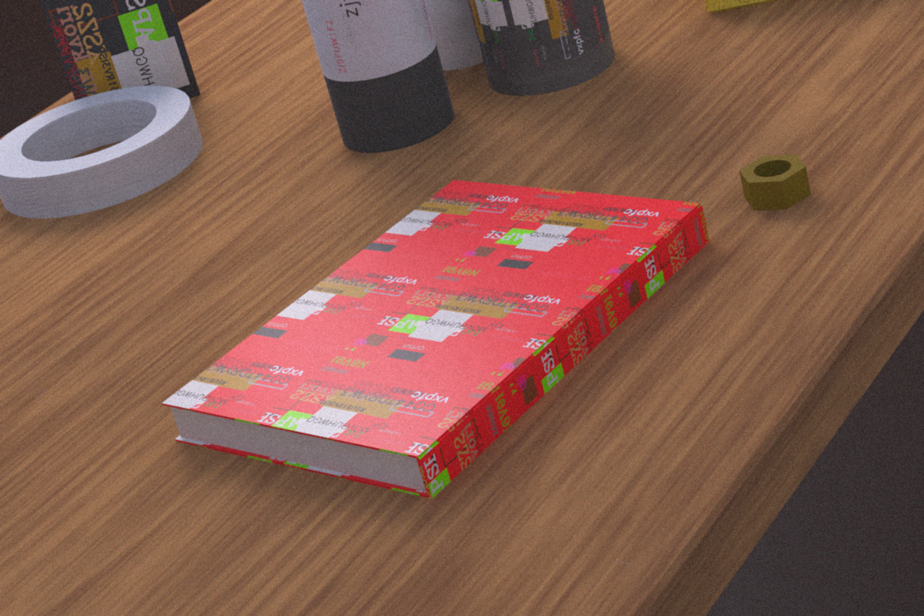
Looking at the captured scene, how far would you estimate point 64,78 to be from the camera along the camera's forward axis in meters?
3.451

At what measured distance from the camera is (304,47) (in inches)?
46.82

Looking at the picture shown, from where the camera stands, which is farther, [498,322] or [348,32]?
[348,32]

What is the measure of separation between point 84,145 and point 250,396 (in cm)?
38.7

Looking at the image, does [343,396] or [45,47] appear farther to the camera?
[45,47]

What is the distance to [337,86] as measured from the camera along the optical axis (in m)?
1.007

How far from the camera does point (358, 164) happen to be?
1.008 m

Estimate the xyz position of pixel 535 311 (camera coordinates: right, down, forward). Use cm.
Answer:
(2.9, 0.2, 78.2)

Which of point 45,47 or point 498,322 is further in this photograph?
point 45,47

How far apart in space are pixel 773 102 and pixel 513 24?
5.75 inches

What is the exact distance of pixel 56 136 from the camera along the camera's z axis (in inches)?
43.65

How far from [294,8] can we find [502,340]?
54.7 centimetres

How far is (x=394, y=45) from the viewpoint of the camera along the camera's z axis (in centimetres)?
98.9

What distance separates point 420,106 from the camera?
1007 mm

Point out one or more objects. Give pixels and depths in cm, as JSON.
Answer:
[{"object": "nut", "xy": [774, 182], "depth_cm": 84.4}]

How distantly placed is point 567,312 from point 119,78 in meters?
0.456

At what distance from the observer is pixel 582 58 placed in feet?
3.371

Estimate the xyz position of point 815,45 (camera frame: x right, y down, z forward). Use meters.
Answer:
(0.178, -0.132, 1.002)
